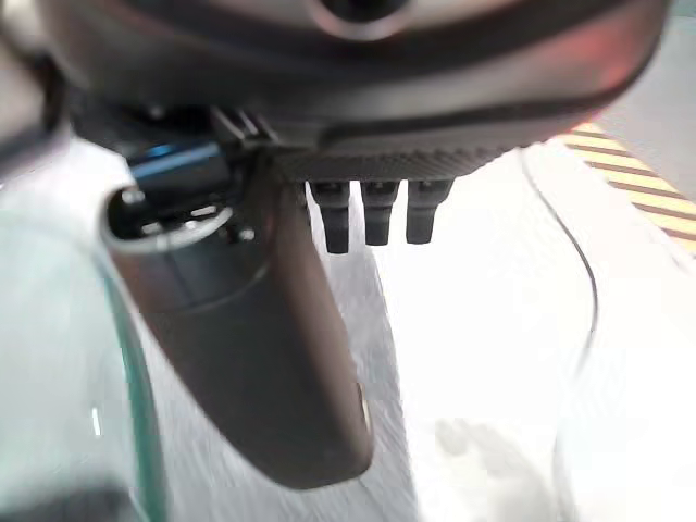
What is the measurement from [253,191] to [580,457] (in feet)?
1.235

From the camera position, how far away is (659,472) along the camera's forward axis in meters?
0.273

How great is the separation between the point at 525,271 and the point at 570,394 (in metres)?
0.148

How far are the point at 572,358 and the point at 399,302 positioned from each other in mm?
193

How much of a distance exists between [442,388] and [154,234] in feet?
1.180

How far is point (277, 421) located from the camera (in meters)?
0.070

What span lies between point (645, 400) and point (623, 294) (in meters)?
0.117

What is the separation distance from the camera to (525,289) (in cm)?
39.4

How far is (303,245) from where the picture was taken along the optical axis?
0.214 feet

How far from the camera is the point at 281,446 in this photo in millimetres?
74

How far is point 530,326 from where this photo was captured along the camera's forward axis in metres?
0.369

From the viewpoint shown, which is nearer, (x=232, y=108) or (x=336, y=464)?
(x=232, y=108)

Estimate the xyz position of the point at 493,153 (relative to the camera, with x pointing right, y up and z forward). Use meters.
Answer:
(0.028, 0.022, 0.062)

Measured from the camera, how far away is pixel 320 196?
11.2 cm

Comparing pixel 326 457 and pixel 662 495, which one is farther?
pixel 662 495

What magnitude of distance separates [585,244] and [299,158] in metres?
0.465

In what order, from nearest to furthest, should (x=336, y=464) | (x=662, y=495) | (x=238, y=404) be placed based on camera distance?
(x=238, y=404) < (x=336, y=464) < (x=662, y=495)

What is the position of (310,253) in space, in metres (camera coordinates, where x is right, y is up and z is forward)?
(-0.007, 0.004, 0.069)

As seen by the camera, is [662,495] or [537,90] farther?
[662,495]

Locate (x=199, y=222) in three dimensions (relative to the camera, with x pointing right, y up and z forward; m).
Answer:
(-0.021, 0.007, 0.048)

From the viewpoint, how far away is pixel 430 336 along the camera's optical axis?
390 millimetres

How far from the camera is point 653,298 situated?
0.354m

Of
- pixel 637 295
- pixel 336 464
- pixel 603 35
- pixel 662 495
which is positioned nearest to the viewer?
pixel 603 35
